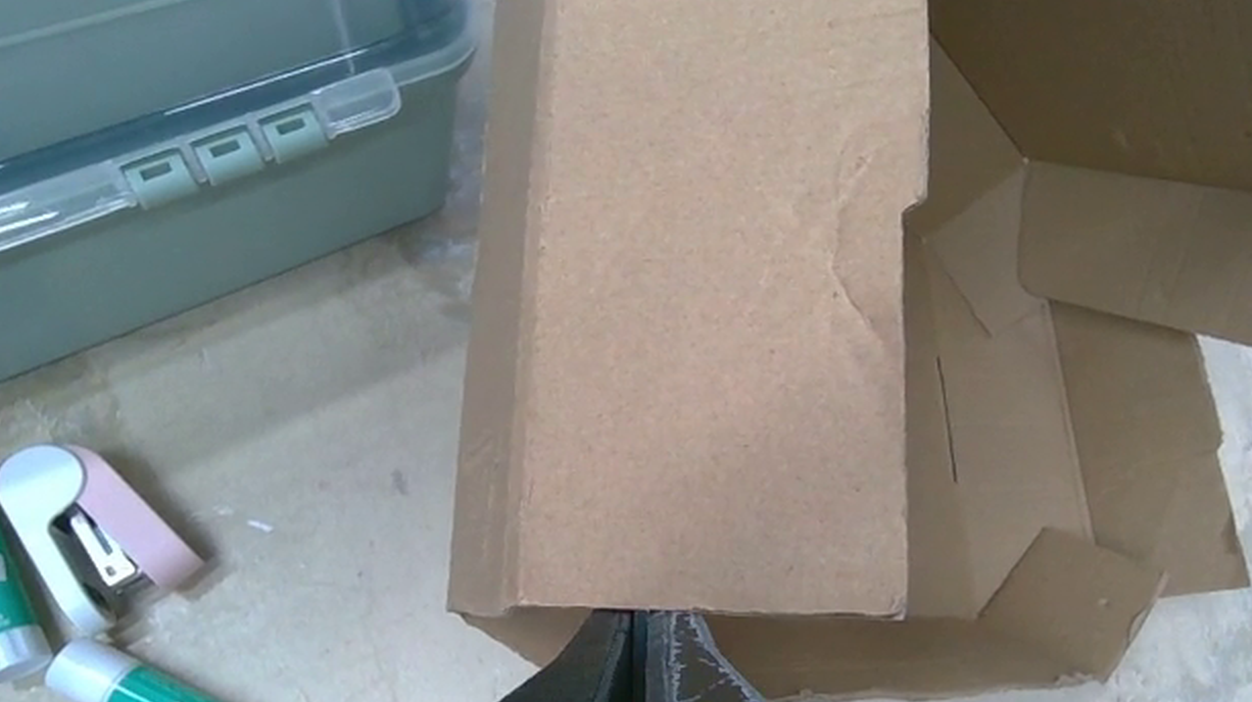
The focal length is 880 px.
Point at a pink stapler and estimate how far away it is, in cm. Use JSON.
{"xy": [90, 533], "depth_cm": 30.2}
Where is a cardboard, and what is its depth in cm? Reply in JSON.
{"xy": [687, 403], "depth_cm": 11.9}
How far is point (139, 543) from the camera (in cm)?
30.2
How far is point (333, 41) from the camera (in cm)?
26.7
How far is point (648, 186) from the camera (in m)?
0.125
